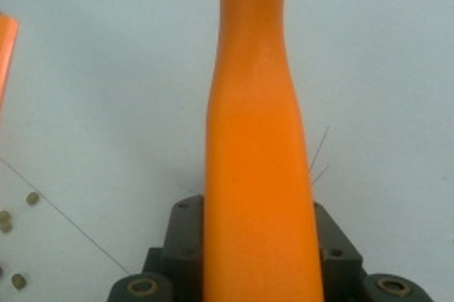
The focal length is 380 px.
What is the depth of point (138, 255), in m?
0.15
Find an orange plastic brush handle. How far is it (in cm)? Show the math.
Position in the image: (262, 224)
Edge pixels: (205, 205), (313, 205)
Apparent size = 313 - 205 = 108 px
Real size ≈ 2.3 cm
Depth = focal length × real size / apparent size = 380 × 2.3 / 108 = 8.1 cm
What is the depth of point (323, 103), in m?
0.17
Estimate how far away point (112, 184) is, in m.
0.16
